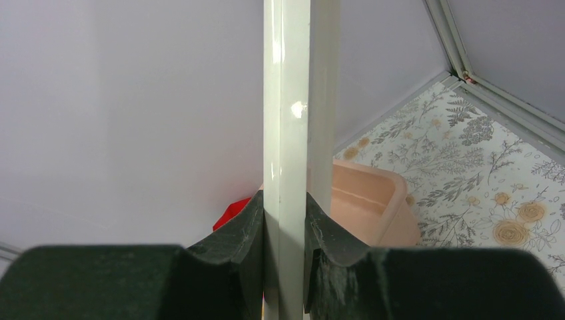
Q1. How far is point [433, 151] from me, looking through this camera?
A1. 55.0 cm

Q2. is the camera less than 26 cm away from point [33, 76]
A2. no

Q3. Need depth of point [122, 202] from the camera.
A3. 75.1 cm

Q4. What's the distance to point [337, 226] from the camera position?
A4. 9.5 cm

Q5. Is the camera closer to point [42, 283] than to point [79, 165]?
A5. yes

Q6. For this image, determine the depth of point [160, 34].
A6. 53.3 cm

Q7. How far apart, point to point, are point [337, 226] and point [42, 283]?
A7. 7.8 cm

